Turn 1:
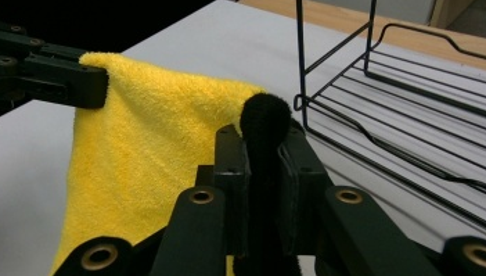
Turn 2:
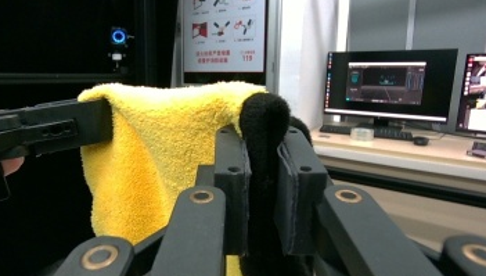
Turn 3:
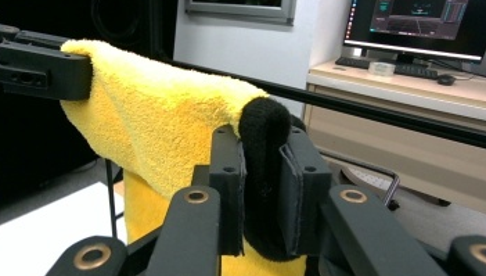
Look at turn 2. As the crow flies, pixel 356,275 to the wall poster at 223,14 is 1635 mm.
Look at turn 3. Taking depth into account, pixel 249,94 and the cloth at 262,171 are 25 mm apart.
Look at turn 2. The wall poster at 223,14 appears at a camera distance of 1542 mm.
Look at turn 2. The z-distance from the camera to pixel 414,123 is 1640 mm.
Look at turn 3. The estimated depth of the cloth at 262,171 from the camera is 88 mm.
